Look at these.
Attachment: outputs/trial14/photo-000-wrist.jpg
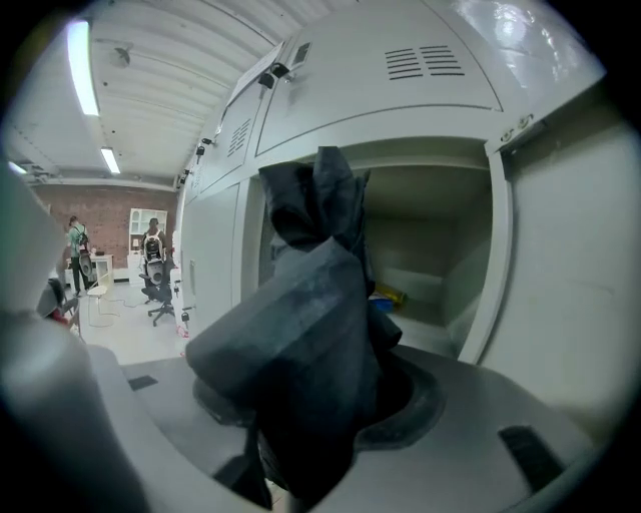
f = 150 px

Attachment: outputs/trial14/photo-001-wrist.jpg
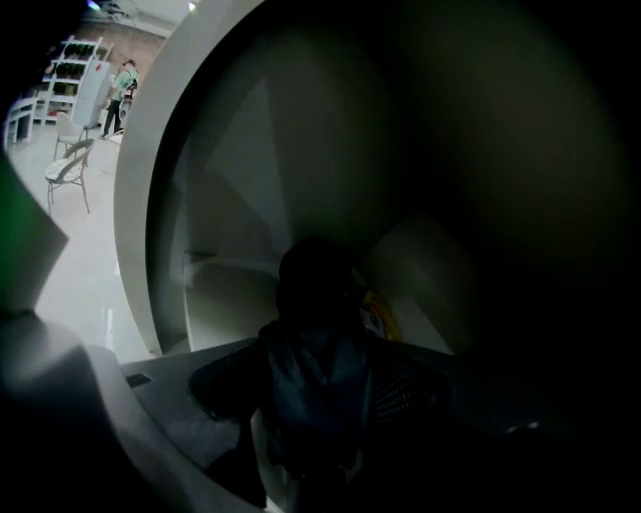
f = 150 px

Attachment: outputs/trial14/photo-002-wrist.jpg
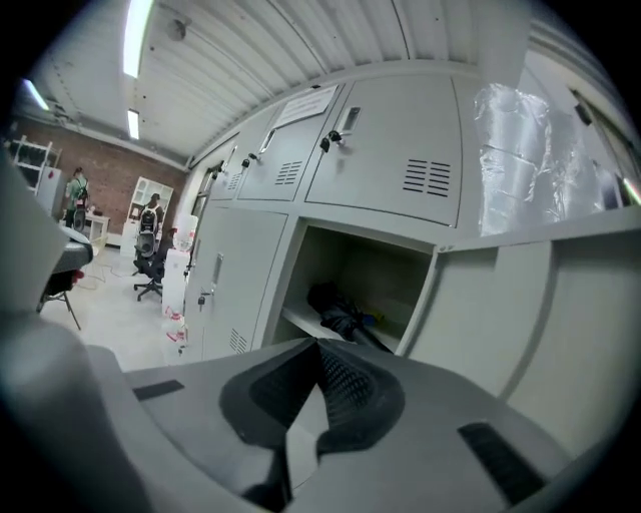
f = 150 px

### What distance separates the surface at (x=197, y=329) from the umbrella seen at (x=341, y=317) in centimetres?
59.4 cm.

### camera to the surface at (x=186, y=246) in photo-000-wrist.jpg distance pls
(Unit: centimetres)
40.7 cm.

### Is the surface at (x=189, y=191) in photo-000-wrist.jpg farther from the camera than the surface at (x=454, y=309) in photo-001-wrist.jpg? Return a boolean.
True

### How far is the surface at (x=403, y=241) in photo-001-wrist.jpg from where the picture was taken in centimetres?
29.3 cm.

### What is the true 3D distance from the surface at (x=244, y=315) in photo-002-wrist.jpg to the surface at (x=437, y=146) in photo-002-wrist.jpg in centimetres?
51.2 cm.

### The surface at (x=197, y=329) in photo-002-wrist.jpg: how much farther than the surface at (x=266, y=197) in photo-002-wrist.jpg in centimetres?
13.4 cm.

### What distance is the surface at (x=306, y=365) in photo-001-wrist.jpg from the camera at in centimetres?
8.8 cm.

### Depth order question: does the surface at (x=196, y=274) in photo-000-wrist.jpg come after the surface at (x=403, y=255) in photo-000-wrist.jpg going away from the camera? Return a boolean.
False

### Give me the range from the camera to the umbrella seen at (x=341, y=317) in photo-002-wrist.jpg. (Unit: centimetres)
29.9 cm.

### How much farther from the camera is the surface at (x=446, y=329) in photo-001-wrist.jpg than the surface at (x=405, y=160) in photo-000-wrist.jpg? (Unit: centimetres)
13.0 cm.

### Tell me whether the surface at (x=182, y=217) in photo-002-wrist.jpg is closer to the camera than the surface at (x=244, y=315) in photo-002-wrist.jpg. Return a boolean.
False

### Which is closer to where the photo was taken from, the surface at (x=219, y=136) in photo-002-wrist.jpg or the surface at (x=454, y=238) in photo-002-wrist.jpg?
The surface at (x=454, y=238) in photo-002-wrist.jpg.

